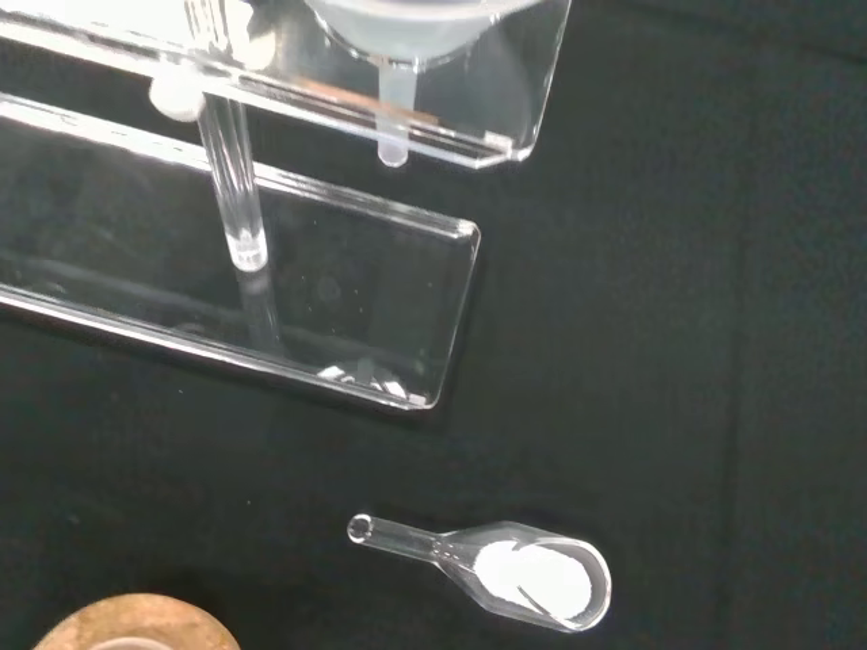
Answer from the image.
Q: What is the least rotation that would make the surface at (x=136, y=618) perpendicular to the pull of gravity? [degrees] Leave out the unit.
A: 17
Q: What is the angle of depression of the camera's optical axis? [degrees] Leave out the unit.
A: 67
